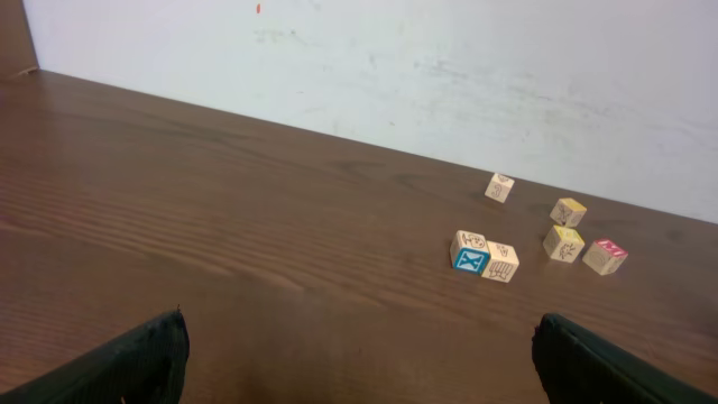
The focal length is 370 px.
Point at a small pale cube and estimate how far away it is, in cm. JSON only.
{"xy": [469, 250], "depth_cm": 37.4}
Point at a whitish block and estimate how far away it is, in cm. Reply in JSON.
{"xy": [502, 265], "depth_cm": 37.2}
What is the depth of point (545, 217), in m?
0.530
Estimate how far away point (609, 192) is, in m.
0.628
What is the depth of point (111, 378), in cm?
6.7
